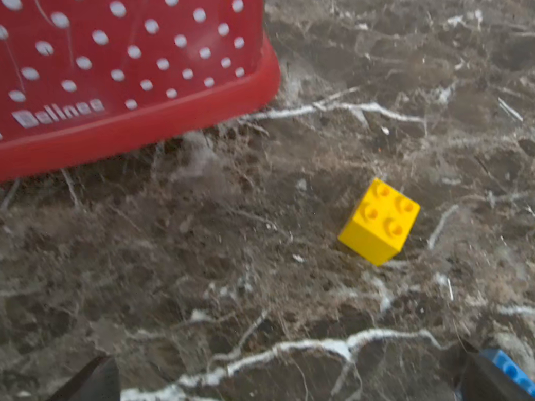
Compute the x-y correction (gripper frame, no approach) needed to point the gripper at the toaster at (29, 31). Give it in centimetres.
11.1 centimetres to the left, 7.5 centimetres up
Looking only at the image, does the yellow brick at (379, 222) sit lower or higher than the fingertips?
higher
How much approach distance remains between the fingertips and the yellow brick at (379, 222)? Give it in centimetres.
10.6 centimetres
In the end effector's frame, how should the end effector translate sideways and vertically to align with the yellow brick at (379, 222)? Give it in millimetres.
52 millimetres to the right, 23 millimetres down
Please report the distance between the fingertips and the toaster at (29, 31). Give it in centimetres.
16.5 centimetres
